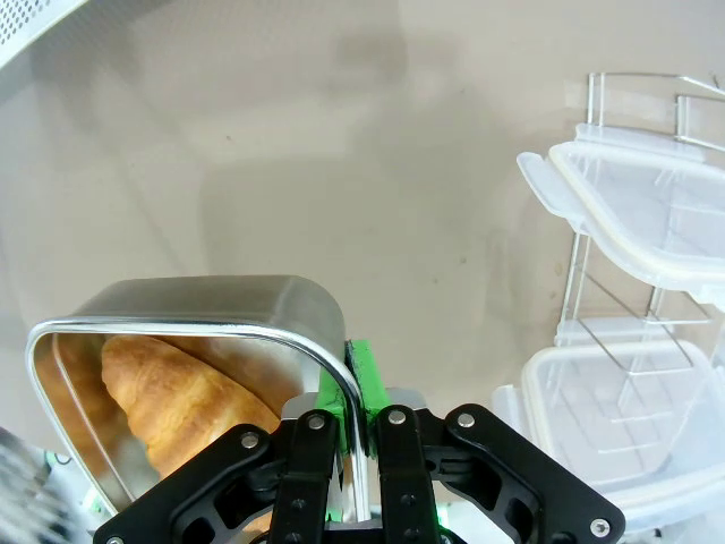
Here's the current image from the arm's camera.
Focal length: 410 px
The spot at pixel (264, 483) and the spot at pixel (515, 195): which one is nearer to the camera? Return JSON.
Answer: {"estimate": "spot at pixel (264, 483)"}
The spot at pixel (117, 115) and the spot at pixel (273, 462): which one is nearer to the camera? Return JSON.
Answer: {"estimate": "spot at pixel (273, 462)"}
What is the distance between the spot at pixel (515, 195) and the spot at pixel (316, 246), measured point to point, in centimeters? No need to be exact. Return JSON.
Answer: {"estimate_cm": 15}
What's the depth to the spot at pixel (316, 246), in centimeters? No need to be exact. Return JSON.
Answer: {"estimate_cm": 30}
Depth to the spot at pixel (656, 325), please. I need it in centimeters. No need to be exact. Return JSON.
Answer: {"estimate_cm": 31}
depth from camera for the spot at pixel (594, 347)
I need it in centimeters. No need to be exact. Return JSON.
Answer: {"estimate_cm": 31}
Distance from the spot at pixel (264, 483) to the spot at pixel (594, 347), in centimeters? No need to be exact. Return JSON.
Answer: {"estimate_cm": 31}
